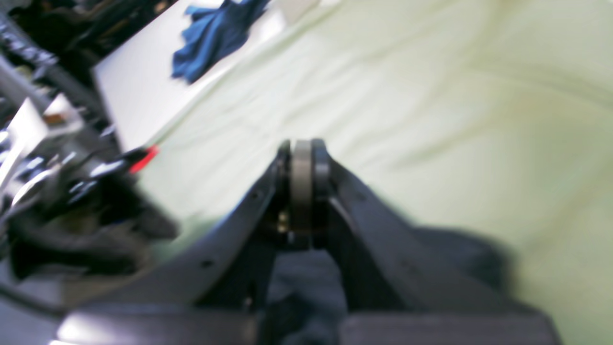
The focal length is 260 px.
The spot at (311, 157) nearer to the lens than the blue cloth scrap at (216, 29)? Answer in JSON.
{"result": true}
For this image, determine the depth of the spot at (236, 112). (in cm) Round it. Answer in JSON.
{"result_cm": 46}
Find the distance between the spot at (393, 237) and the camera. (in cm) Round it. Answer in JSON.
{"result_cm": 7}
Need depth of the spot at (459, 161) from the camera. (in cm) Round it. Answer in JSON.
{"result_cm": 26}
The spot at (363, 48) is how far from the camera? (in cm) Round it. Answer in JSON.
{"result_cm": 42}
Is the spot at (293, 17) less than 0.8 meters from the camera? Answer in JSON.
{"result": true}
